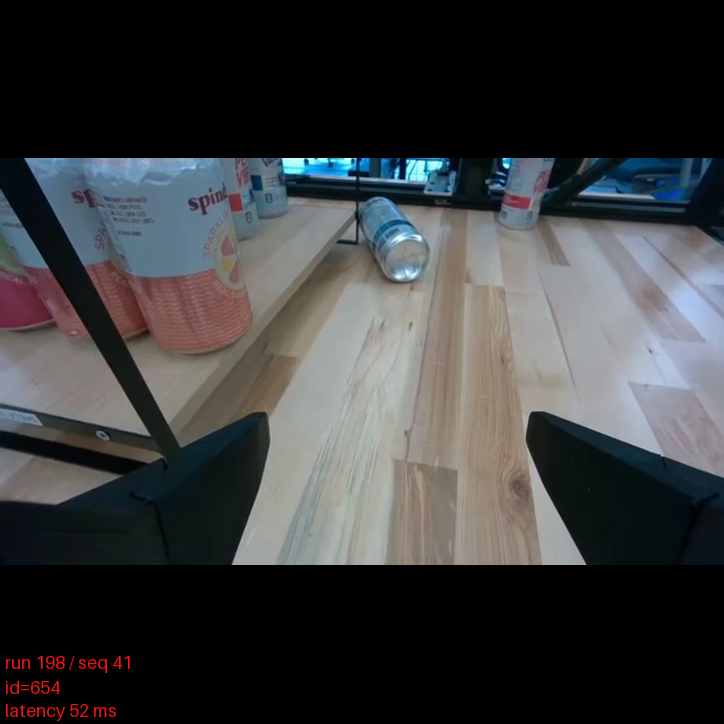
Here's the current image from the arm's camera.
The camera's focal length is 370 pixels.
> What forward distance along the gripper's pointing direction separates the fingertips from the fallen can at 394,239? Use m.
0.338
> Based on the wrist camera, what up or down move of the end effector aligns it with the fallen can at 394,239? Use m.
up: 0.050
